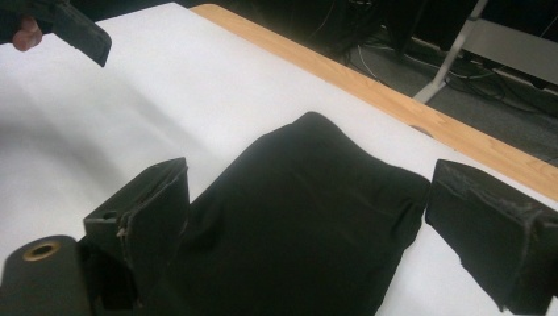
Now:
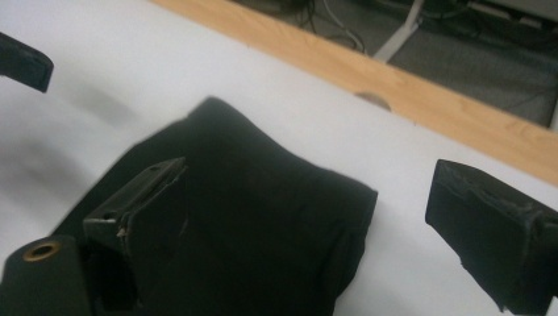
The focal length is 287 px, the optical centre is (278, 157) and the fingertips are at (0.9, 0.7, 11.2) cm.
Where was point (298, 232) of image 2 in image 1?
[377, 204]
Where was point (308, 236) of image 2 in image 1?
[385, 207]
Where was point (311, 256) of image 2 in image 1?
[387, 219]
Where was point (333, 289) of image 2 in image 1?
[403, 242]
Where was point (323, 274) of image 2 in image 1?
[396, 231]
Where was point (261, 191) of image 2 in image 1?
[350, 176]
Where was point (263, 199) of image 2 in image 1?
[352, 182]
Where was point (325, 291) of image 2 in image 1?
[397, 243]
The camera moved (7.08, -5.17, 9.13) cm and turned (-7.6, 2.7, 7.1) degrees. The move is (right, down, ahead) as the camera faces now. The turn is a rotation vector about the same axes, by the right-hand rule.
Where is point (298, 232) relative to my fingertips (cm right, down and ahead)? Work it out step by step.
Match in image 1: (377, 204)
Lens distortion: small
With the camera's turn undone = (377, 204) rotated by (7.6, -2.7, -7.1) degrees = (364, 154)
Parallax in y = 154 - 232 = -78 px
Pixels from centre = 154 - 157 = -3 px
Depth = (focal length · move down - pixels from centre · move ahead) / parallax = (287 · (-5.17) - (-3) · 9.13) / (-78) = (-1483.79 - (-27.39)) / (-78) = -1456.4 / (-78) = 18.7 cm
Right of the camera = (x - centre x) · depth / focal length = (298 - 278) · 18.7 / 287 = 1.3 cm
Down from the camera = (y - centre y) · depth / focal length = (232 - 157) · 18.7 / 287 = 4.9 cm
Offset = (right, down, depth) - fingertips = (1.3, 4.9, 18.7) - (0.9, 0.7, 11.2) = (0.4, 4.2, 7.5) cm
Between the fingers? no
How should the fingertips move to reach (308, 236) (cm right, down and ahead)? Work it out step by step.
Match in image 1: (385, 207)
Lens distortion: small
With the camera's turn undone = (385, 207) rotated by (7.6, -2.7, -7.1) degrees = (372, 156)
Parallax in y = 156 - 236 = -80 px
Pixels from centre = 156 - 157 = -1 px
Depth = (focal length · move down - pixels from centre · move ahead) / parallax = (287 · (-5.17) - (-1) · 9.13) / (-80) = (-1483.79 - (-9.13)) / (-80) = -1474.66 / (-80) = 18.4 cm
Right of the camera = (x - centre x) · depth / focal length = (308 - 278) · 18.4 / 287 = 1.9 cm
Down from the camera = (y - centre y) · depth / focal length = (236 - 157) · 18.4 / 287 = 5.1 cm
Offset = (right, down, depth) - fingertips = (1.9, 5.1, 18.4) - (0.9, 0.7, 11.2) = (1.0, 4.4, 7.2) cm
Between the fingers? no
